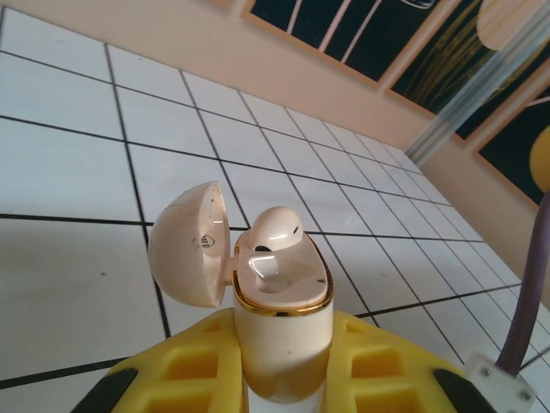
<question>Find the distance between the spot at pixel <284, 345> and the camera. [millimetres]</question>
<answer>The depth is 67 millimetres.</answer>
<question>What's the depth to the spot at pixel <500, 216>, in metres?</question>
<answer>Depth: 0.733 metres.</answer>
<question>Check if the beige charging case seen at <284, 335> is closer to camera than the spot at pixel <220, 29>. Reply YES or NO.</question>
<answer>YES.</answer>
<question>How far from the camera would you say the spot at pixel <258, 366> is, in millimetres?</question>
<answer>Approximately 70 millimetres.</answer>
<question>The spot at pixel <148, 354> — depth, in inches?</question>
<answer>About 2.6 inches.</answer>
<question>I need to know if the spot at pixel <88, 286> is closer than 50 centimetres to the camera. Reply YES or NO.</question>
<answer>YES.</answer>
